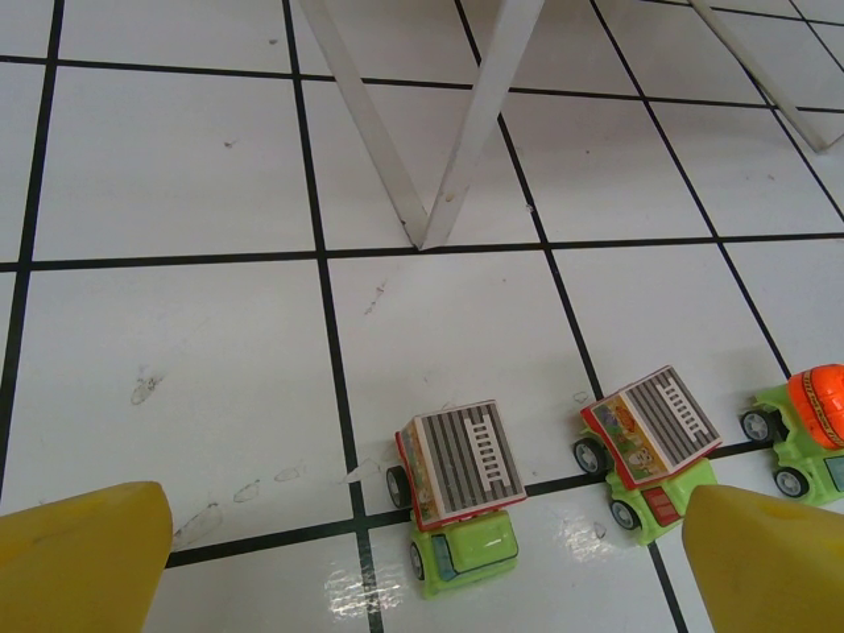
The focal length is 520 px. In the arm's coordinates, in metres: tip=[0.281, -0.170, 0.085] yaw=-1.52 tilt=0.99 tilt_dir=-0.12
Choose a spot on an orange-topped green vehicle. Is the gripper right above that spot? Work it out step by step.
Orange-topped green vehicle: at (798, 414)
Where the gripper would land: (359, 550)
Error right in the picture ≈ 0.161 m
Error up in the picture ≈ 0.049 m
Picture right, in the arm's axes = (cos(yaw), sin(yaw)) = (cos(-1.52), sin(-1.52)) = (0.051, -0.999)
Picture up, in the arm's axes = (-sin(yaw), cos(yaw)) = (0.999, 0.051)
Move = error right * picture right + error up * picture up = 0.161 * (0.051, -0.999) + 0.049 * (0.999, 0.051) = (0.057, -0.158) m
Goal = tip + move = (0.281, -0.170) + (0.057, -0.158) = (0.338, -0.328) m
Length of the move = sqrt(0.057^2 + (-0.158)^2) = 0.168 m
Lined up (within 0.02 m)? 0.168 >= 0.02, so no
